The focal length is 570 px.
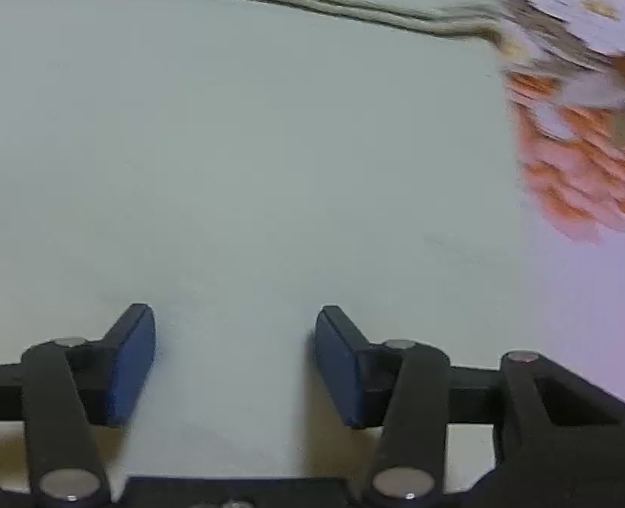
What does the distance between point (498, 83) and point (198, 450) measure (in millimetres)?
216

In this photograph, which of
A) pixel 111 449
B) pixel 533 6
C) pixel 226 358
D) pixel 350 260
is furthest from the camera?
pixel 533 6

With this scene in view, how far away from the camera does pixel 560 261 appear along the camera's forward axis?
19.8 centimetres

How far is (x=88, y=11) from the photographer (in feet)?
0.870

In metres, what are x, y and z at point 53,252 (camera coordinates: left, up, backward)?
(0.082, -0.001, -0.167)

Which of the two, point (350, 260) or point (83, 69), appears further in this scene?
point (83, 69)

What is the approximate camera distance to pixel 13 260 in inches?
6.38

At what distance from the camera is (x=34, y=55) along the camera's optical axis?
23.4 centimetres

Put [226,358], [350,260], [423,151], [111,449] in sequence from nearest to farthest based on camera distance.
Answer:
[111,449] → [226,358] → [350,260] → [423,151]

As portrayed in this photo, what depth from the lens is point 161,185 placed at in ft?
0.629

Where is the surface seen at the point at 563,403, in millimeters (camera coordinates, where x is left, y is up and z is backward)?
(-41, -25, -84)

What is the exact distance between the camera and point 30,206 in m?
0.177

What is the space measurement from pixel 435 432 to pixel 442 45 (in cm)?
24.6

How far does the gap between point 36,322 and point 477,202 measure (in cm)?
15.8

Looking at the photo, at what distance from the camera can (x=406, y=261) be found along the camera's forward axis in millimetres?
185

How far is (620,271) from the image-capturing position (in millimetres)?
199

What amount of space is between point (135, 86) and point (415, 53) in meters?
0.137

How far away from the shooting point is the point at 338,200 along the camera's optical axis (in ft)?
0.650

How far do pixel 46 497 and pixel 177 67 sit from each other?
8.56 inches

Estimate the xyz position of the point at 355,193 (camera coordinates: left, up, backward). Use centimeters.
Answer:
(-1.5, 2.1, -20.1)

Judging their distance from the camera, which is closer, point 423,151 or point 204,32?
point 423,151

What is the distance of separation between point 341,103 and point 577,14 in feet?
0.791

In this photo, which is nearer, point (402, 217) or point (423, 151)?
point (402, 217)
